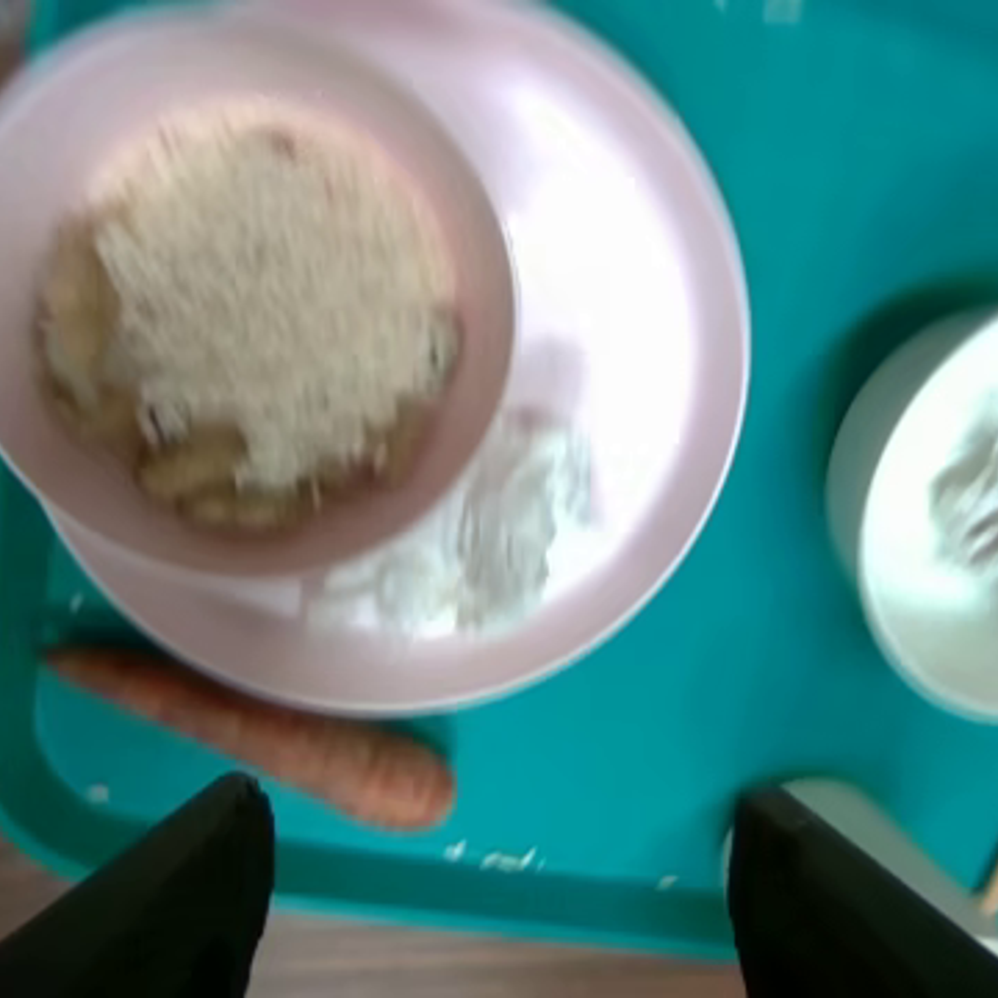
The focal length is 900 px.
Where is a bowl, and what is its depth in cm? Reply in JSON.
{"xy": [173, 59], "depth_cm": 18.9}
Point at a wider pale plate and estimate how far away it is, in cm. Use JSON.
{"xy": [578, 148], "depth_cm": 22.0}
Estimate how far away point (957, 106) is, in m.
0.244
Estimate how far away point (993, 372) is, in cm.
25.9
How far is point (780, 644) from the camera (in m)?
0.288
